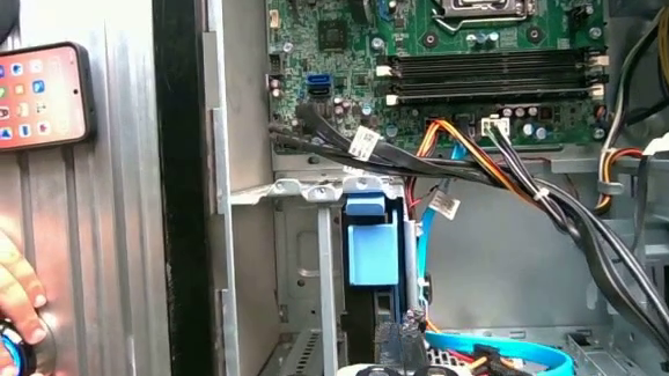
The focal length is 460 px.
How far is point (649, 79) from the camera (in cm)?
33.2
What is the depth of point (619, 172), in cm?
30.7
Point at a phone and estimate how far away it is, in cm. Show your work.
Pixel: (42, 94)
Endpoints: (37, 47), (48, 145)
Span in pixels = sqrt((48 - 37)**2 + (145 - 47)**2) = 99 px
Physical span ~ 7.7 cm
Depth = focal length * physical span / span in pixels = 460 * 7.7 / 99 = 35.8 cm
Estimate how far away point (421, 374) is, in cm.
11.6
